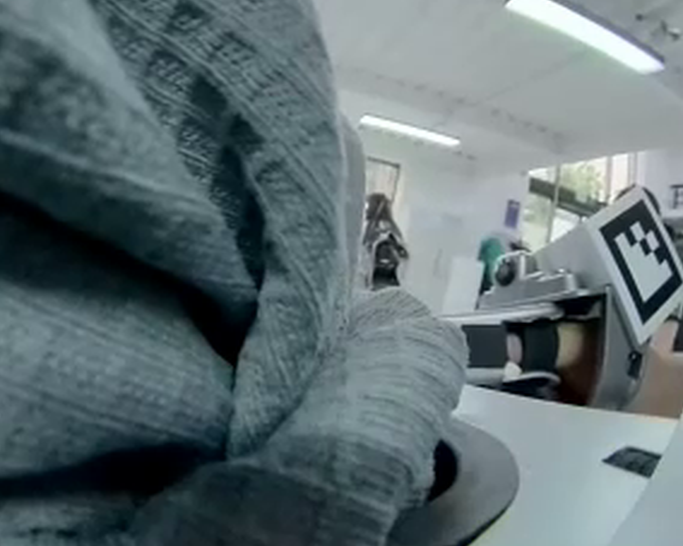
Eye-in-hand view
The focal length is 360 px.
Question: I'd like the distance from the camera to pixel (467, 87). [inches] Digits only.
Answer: 143.5

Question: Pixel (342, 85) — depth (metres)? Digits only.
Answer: 3.619

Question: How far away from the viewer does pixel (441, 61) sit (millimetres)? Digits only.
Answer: 3164

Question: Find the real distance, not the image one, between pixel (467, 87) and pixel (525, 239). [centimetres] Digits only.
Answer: 424.4

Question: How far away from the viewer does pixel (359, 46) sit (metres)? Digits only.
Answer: 3.105

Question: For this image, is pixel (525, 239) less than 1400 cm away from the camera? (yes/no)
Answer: Yes.

